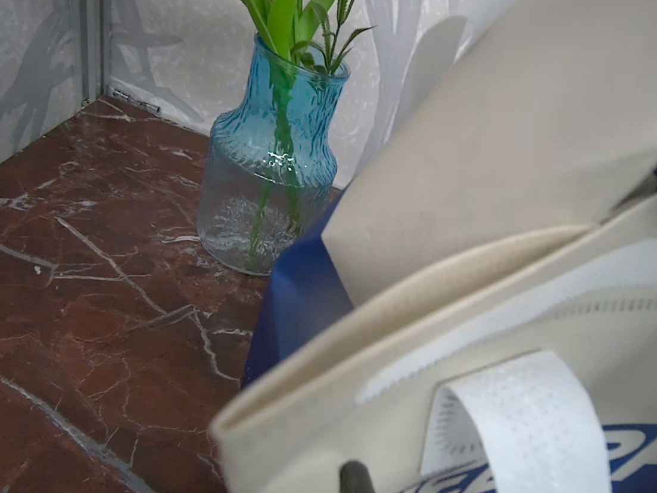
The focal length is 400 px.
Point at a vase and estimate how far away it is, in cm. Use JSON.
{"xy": [269, 171], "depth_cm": 35.1}
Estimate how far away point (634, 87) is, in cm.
6.0
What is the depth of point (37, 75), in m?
0.464
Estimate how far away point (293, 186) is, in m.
0.363
